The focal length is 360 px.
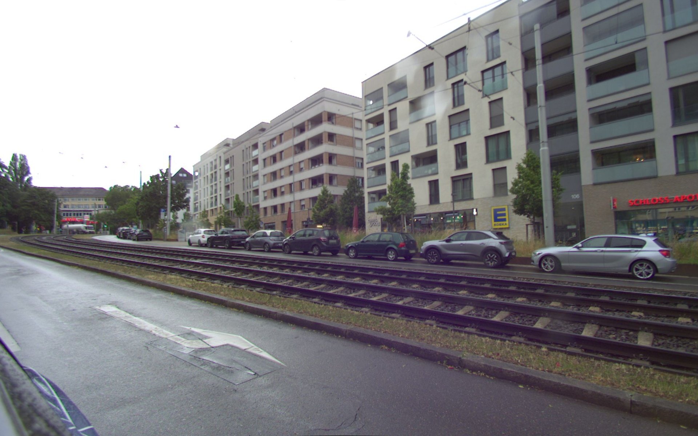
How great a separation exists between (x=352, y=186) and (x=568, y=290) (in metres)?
40.6

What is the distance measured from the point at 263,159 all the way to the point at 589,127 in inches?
2029

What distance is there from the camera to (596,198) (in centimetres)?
2471

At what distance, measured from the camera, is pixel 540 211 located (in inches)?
799

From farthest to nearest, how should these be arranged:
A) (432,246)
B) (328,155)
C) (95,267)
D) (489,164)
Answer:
(328,155) > (489,164) > (432,246) > (95,267)

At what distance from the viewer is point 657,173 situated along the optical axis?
73.1 feet

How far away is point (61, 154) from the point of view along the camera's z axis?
21.1 meters

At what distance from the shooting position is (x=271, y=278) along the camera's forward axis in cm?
1083

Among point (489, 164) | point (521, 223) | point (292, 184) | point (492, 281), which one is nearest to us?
point (492, 281)

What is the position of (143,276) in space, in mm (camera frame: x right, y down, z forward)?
(-5562, 1612, 10092)

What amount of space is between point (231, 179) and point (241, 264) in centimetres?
6779

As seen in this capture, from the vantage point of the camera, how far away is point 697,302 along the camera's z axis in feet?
23.7

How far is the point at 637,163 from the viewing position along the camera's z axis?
2295cm

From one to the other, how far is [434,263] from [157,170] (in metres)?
43.9

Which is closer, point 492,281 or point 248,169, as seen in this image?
point 492,281

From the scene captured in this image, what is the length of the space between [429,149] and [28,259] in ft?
103

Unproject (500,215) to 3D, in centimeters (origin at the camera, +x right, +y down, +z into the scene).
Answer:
(1291, -8, 2991)

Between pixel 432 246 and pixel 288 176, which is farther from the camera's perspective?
pixel 288 176

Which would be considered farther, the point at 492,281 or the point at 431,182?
the point at 431,182

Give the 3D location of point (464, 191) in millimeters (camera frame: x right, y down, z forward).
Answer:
(11137, -2293, 33333)

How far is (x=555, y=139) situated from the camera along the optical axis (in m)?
26.9

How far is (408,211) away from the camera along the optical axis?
21866mm

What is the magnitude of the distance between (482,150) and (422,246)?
721 inches
